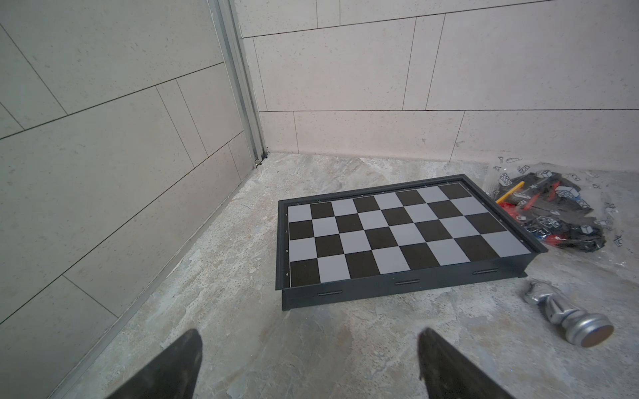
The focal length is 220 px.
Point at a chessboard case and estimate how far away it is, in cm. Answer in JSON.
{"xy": [471, 272], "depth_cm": 21.2}
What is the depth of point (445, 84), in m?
0.36
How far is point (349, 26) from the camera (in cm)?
35.4
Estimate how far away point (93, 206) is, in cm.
26.1
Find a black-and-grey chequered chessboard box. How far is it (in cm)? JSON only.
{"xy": [424, 234], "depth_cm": 23.1}
